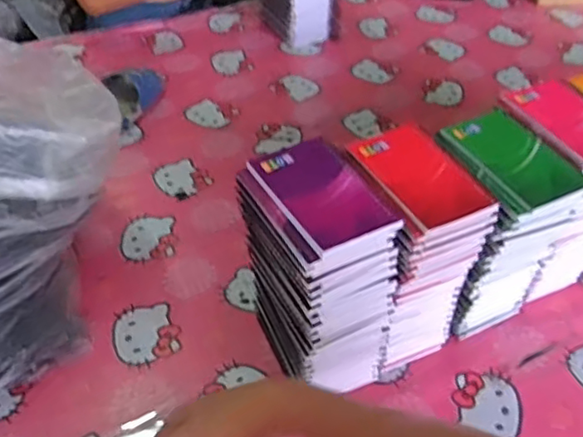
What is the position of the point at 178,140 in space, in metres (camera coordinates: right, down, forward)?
(-0.183, -0.126, 1.002)

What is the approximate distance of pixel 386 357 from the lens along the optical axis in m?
0.666

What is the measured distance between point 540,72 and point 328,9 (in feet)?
1.385

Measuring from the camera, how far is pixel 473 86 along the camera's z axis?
3.735ft

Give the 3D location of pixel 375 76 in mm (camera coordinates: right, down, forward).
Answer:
(156, -264, 1142)

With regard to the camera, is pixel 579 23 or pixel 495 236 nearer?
pixel 495 236

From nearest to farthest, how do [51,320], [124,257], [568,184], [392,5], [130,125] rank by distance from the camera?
[568,184] → [51,320] → [124,257] → [130,125] → [392,5]

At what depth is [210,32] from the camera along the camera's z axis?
127.0 cm

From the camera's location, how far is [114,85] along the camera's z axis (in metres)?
1.054

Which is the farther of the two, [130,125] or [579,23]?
[579,23]

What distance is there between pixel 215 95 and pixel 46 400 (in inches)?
24.21

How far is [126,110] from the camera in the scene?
1018mm

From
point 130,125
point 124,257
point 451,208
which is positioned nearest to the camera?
point 451,208

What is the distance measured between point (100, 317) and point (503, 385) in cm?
47.2

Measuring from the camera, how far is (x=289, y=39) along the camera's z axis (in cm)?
120.9

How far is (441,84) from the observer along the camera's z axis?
1.137 metres

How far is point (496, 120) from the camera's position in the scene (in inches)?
25.11

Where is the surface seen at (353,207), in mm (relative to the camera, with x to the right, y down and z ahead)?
(54, -10, 534)

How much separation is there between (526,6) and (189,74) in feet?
2.589

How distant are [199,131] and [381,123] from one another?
30.8 centimetres

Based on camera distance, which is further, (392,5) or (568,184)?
(392,5)

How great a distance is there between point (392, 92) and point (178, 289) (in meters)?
0.563

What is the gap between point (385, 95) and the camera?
1104mm
